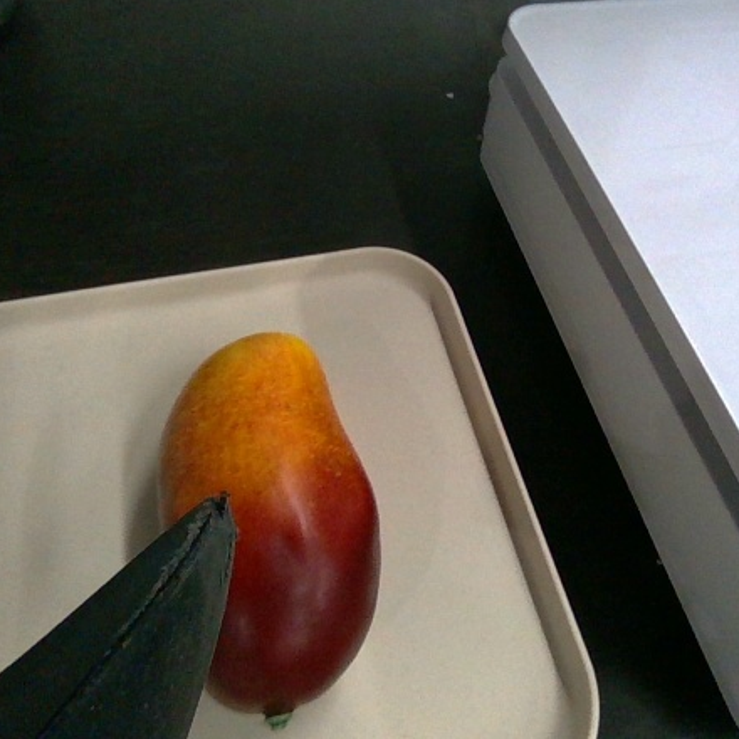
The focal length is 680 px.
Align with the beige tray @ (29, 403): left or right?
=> Left for the beige tray @ (29, 403).
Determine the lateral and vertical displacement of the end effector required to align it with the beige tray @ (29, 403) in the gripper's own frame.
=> It's 6.4 inches left and 3.0 inches down.
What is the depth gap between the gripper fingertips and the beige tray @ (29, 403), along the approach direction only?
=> 5.2 inches from the fingertips.
